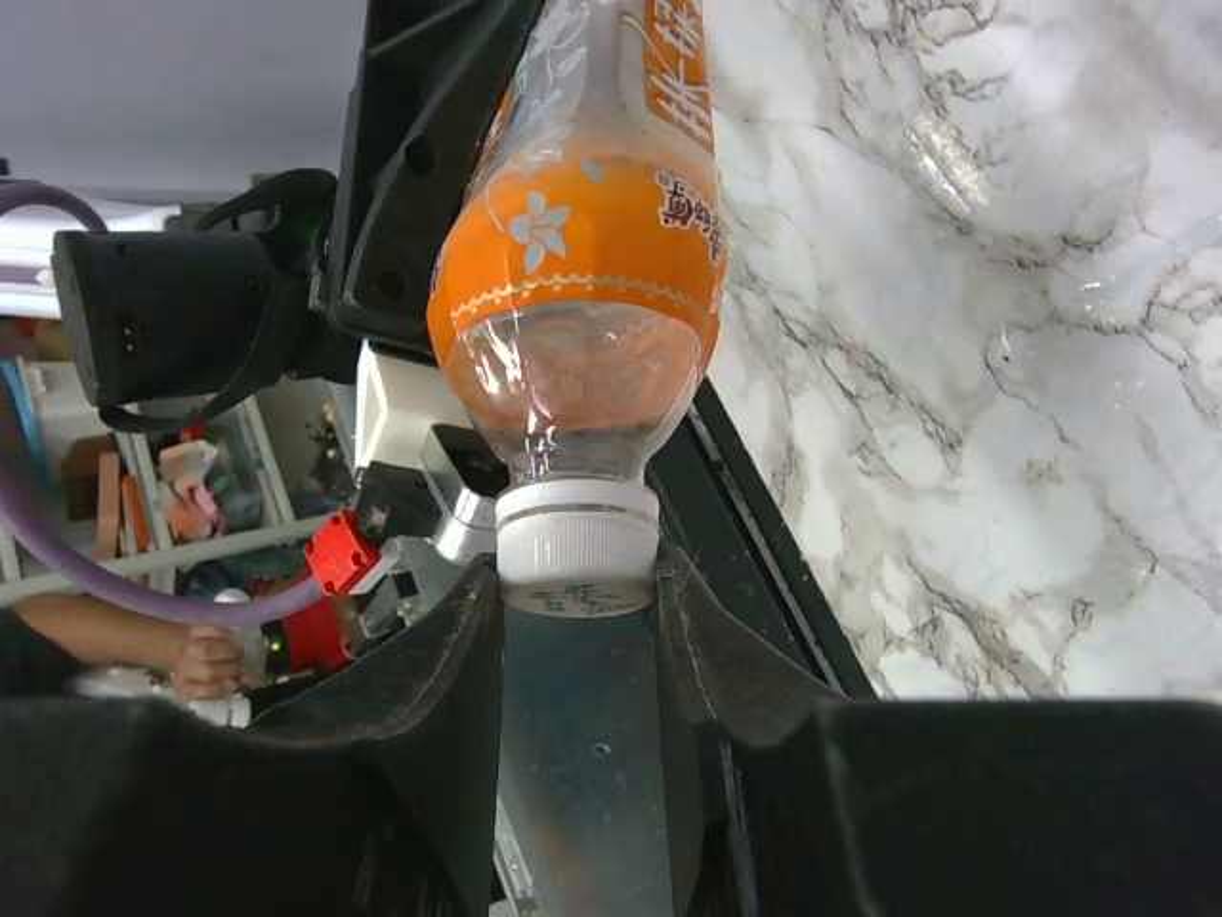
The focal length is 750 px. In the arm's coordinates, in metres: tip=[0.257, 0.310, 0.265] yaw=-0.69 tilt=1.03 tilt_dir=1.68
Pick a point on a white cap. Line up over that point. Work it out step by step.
White cap: pixel (577, 554)
Going straight down, the gripper lands at: (1071, 415)
Offset right in the image ≈ 0.017 m (measured in the arm's xy plane; from this camera angle, the point appears left of the landing spot)
Offset up in the image ≈ 0.010 m (measured in the arm's xy plane; from this camera angle, the point appears below the landing spot)
Image right, in the arm's axes = (cos(yaw), sin(yaw)) = (cos(-0.69), sin(-0.69)) = (0.771, -0.637)
Image up, in the arm's axes = (-sin(yaw), cos(yaw)) = (0.637, 0.771)
Move = offset right · image right + offset up · image up = 0.017 · (0.771, -0.637) + 0.010 · (0.637, 0.771) = (0.019, -0.003) m
Target = tip + move = (0.257, 0.310) + (0.019, -0.003) = (0.276, 0.307) m
Length of the move = √(0.019² + (-0.003)²) = 0.019 m
Lined up before moving (within 0.02 m)? 0.019 < 0.02, so yes
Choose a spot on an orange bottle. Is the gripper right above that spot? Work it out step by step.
Orange bottle: pixel (583, 249)
Going straight down, the gripper lands at: (1071, 415)
Offset right in the image ≈ 0.009 m (measured in the arm's xy plane; from this camera angle, the point appears left of the landing spot)
Offset up in the image ≈ 0.059 m
Image right, in the arm's axes = (cos(yaw), sin(yaw)) = (cos(-0.69), sin(-0.69)) = (0.771, -0.637)
Image up, in the arm's axes = (-sin(yaw), cos(yaw)) = (0.637, 0.771)
Move = offset right · image right + offset up · image up = 0.009 · (0.771, -0.637) + 0.059 · (0.637, 0.771) = (0.045, 0.040) m
Target = tip + move = (0.257, 0.310) + (0.045, 0.040) = (0.302, 0.350) m
Length of the move = √(0.045² + 0.040²) = 0.060 m
Lined up (within 0.02 m)? 0.060 ≥ 0.02, so no
